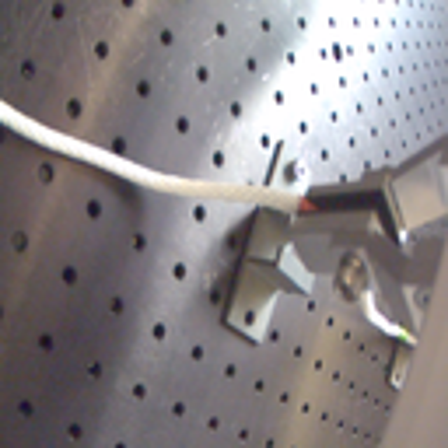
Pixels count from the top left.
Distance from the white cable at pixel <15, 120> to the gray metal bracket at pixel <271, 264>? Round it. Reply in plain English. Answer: Straight-line distance, the gray metal bracket at pixel <271, 264> to the white cable at pixel <15, 120>: 13 cm.
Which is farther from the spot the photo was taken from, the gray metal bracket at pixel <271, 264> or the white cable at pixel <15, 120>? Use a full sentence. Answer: Out of the gray metal bracket at pixel <271, 264> and the white cable at pixel <15, 120>, the one further from the camera is the gray metal bracket.
